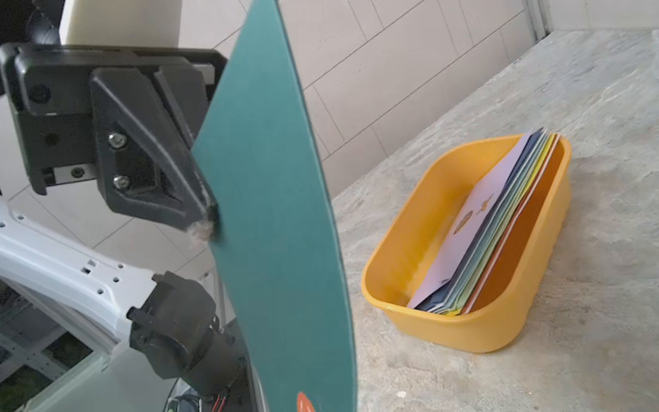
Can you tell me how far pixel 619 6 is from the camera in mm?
627

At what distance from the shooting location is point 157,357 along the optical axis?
1.426 ft

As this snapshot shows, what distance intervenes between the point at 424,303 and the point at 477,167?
216 mm

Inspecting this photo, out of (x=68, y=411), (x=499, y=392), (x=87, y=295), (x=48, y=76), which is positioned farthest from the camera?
(x=68, y=411)

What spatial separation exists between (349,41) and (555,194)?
51.2cm

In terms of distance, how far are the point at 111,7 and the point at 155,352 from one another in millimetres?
345

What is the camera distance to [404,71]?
2.627 ft

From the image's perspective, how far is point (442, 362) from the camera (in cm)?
37.0

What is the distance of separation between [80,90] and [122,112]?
0.026 metres

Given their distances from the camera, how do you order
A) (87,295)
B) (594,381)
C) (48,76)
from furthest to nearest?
1. (87,295)
2. (594,381)
3. (48,76)

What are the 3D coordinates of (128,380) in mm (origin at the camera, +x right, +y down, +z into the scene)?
(-328, 269, 654)

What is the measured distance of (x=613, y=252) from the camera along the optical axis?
355 millimetres

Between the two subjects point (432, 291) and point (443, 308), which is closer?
point (443, 308)

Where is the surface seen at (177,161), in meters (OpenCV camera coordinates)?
(-0.061, -0.016, 0.163)

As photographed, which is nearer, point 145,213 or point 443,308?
point 145,213

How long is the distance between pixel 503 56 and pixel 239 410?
2.579 ft

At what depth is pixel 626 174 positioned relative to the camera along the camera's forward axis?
1.357 ft

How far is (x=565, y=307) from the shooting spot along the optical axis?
1.123 ft

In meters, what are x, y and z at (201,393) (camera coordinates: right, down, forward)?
(-0.155, 0.215, 0.481)

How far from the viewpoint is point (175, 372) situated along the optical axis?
447mm

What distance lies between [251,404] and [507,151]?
0.404 m

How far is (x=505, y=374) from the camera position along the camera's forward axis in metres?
0.328

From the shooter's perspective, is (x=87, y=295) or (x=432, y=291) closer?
(x=432, y=291)
